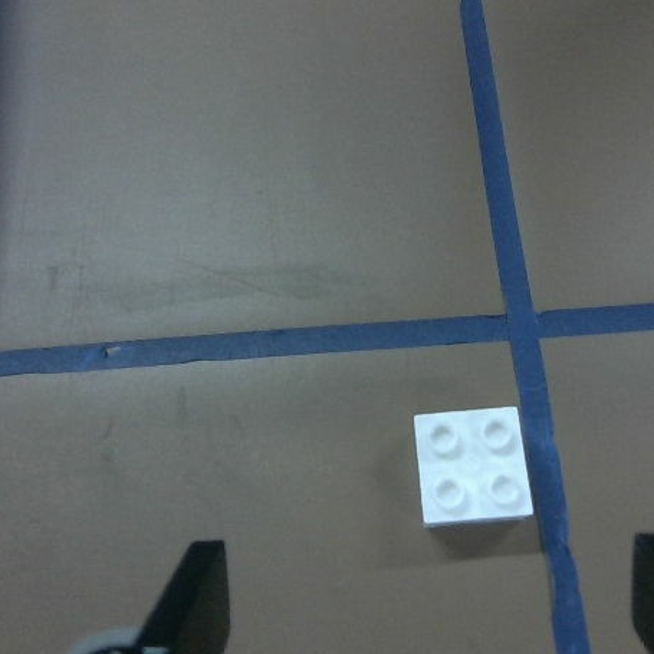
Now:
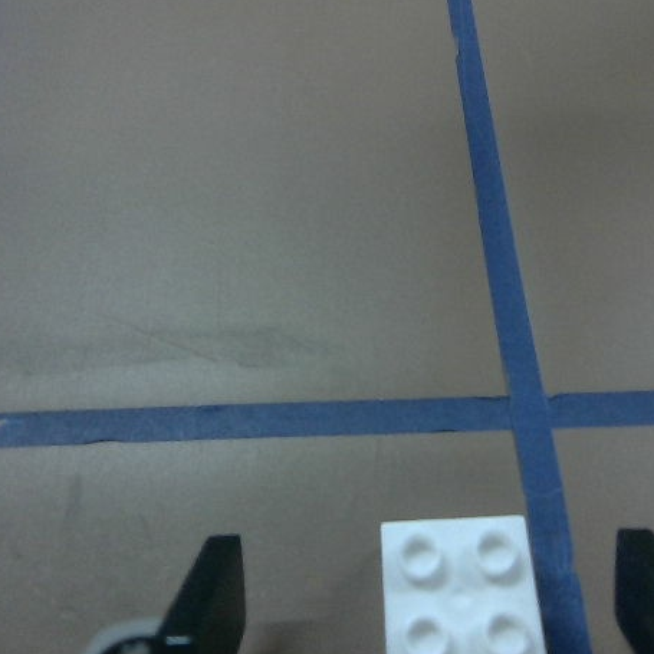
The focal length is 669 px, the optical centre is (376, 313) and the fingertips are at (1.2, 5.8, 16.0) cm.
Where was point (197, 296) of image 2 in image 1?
[254, 240]
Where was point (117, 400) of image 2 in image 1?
[202, 328]
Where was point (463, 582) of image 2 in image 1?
[474, 454]
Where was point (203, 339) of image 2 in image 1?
[264, 277]
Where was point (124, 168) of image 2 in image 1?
[178, 127]
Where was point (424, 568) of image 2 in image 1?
[446, 445]
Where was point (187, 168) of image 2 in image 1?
[232, 125]
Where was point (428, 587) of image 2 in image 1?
[449, 458]
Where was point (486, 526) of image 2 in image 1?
[490, 415]
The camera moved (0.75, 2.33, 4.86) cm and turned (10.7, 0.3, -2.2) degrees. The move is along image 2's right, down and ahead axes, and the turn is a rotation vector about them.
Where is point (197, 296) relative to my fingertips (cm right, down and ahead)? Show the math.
Match in image 1: (254, 240)
Lens distortion: small
Without the rotation = (254, 240) rotated by (-10.7, -0.3, 2.2) degrees = (251, 361)
Shift in y = 361 - 296 = 65 px
Pixels from centre = 361 - 313 = 48 px
Depth = (focal length * move down - pixels from centre * move ahead) / shift = (669 * 2.33 - 48 * 4.86) / 65 = (1558.77 - 233.28) / 65 = 1325.49 / 65 = 20.4 cm
Right of the camera = (x - centre x) * depth / focal length = (197 - 376) * 20.4 / 669 = -5.5 cm
Down from the camera = (y - centre y) * depth / focal length = (296 - 313) * 20.4 / 669 = -0.5 cm
From the fingertips = (right, down, depth) - fingertips = (-5.5, -0.5, 20.4) - (1.2, 5.8, 16.0) = (-6.7, -6.3, 4.4) cm
Between the fingers? no
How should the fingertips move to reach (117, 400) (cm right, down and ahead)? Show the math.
Match in image 1: (202, 328)
Lens distortion: small
Without the rotation = (202, 328) rotated by (-10.7, -0.3, 2.2) degrees = (192, 448)
Shift in x = 192 - 117 = 75 px
Pixels from centre = 192 - 376 = -184 px
Depth = (focal length * move right - pixels from centre * move ahead) / shift = (669 * 0.75 - (-184) * 4.86) / 75 = (501.75 - (-894.24)) / 75 = 1395.99 / 75 = 18.6 cm
Right of the camera = (x - centre x) * depth / focal length = (117 - 376) * 18.6 / 669 = -7.2 cm
Down from the camera = (y - centre y) * depth / focal length = (400 - 313) * 18.6 / 669 = 2.4 cm
From the fingertips = (right, down, depth) - fingertips = (-7.2, 2.4, 18.6) - (1.2, 5.8, 16.0) = (-8.4, -3.4, 2.6) cm
Between the fingers? no
